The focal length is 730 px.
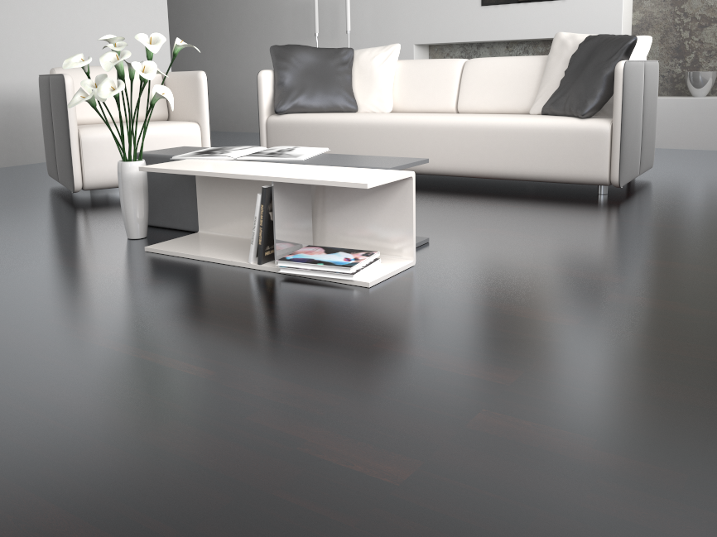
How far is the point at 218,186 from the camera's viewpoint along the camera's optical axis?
2.80 metres

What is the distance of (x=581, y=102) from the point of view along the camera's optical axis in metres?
3.60

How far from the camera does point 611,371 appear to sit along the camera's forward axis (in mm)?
1576

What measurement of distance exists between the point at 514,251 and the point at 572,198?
3.80 feet

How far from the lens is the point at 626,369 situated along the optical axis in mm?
1582

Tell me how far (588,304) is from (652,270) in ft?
1.41

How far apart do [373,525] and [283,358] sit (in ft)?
2.12

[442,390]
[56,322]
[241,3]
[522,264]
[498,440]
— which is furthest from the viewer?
[241,3]

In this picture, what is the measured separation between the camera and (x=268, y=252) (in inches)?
95.2

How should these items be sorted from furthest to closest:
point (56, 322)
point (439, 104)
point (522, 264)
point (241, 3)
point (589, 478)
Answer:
point (241, 3) → point (439, 104) → point (522, 264) → point (56, 322) → point (589, 478)

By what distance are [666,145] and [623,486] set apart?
4984 mm

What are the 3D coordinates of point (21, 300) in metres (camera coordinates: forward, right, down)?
(2.13, -0.98, 0.09)

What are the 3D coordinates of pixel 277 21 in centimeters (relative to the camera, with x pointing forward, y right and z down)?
(737, -84, -256)

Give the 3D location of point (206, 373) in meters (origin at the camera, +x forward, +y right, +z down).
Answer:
(1.60, -0.33, 0.23)

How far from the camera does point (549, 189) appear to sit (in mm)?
3828

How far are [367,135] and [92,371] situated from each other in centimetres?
281

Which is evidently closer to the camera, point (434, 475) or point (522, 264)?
point (434, 475)

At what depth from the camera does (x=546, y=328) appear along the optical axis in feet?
5.99

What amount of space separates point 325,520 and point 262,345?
71 cm

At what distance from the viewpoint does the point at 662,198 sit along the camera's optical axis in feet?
11.5

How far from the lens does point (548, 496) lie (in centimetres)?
114

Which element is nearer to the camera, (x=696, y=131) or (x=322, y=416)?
(x=322, y=416)

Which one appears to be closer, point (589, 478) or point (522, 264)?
point (589, 478)
